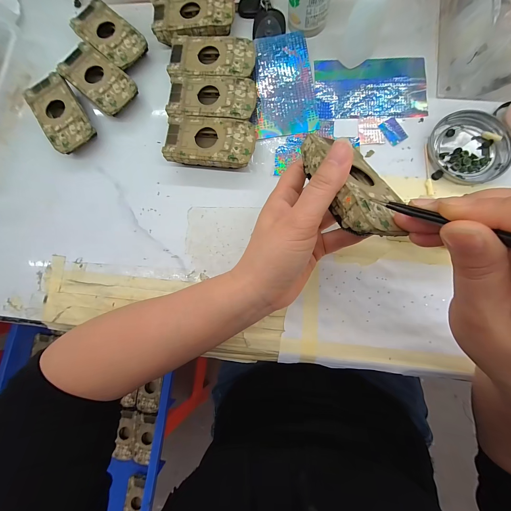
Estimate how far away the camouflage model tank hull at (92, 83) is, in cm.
29.0
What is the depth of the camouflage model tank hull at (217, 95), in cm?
27.1
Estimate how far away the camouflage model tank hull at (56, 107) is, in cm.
28.7
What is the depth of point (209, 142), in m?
0.253
